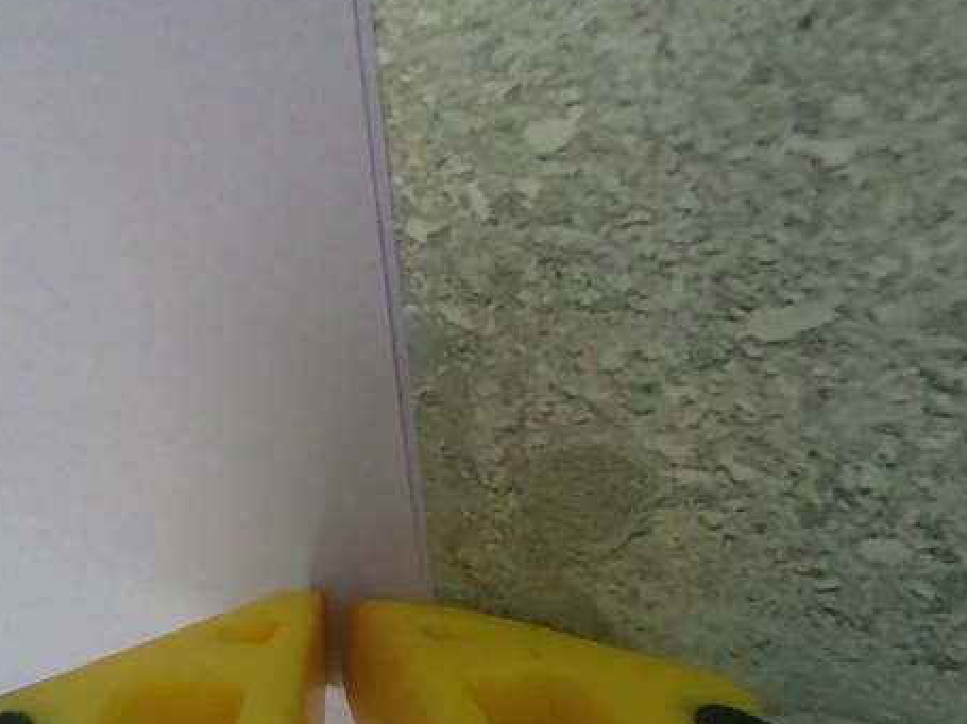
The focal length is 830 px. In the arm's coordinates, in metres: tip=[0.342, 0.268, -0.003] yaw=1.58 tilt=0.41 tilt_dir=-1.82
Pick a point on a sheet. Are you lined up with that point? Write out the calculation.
Sheet: at (62, 226)
Going straight down, the gripper lands at: (371, 622)
Gap right in the picture ≈ -0.032 m
Gap up in the picture ≈ 0.044 m
Picture right, in the arm's axes = (cos(yaw), sin(yaw)) = (cos(1.58), sin(1.58)) = (-0.009, 1.000)
Picture up, in the arm's axes = (-sin(yaw), cos(yaw)) = (-1.000, -0.009)
Move = gap right × picture right + gap up × picture up = -0.032 × (-0.009, 1.000) + 0.044 × (-1.000, -0.009) = (-0.044, -0.032) m
New position = tip + move = (0.342, 0.268) + (-0.044, -0.032) = (0.298, 0.236) m
Distance to move = √((-0.044)² + (-0.032)²) = 0.054 m
Lined up (within 0.02 m)? 0.054 ≥ 0.02, so no
